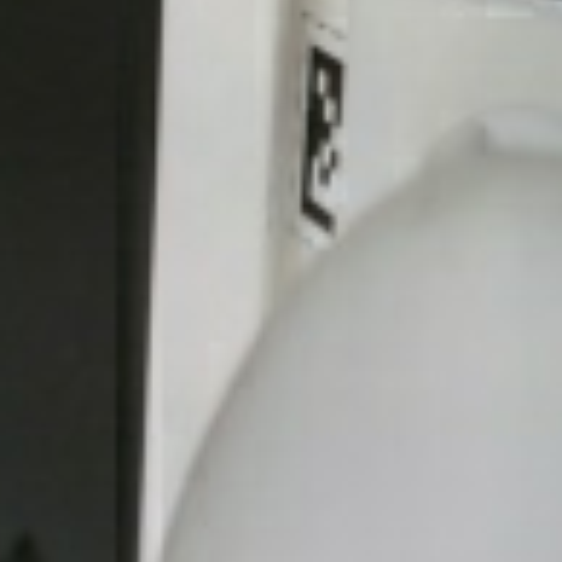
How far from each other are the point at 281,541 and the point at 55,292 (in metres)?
0.152

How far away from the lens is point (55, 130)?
208 mm

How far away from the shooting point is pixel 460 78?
0.421ft

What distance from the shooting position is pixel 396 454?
0.230ft

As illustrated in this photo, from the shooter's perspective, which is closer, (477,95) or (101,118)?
(477,95)

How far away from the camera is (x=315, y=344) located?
7.7 cm

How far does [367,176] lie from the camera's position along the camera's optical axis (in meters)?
0.133

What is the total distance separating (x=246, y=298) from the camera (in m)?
0.176

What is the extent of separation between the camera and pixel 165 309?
17.8cm

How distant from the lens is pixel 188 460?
0.602ft

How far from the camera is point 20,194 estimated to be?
0.212 m

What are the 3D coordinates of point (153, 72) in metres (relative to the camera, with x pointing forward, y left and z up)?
(0.202, 0.027, 0.025)

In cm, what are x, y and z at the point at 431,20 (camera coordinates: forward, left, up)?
(12.8, -2.1, 2.1)

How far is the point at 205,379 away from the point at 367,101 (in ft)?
0.200

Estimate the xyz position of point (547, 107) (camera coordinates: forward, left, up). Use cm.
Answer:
(12.7, -3.8, 1.4)

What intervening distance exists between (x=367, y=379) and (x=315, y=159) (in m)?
0.112

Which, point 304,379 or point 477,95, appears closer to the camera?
point 304,379

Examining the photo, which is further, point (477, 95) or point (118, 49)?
point (118, 49)

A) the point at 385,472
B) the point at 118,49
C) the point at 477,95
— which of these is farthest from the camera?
the point at 118,49

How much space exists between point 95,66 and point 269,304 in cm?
5.4

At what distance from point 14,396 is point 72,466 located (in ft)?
0.051

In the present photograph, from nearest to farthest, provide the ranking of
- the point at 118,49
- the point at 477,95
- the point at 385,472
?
the point at 385,472 → the point at 477,95 → the point at 118,49
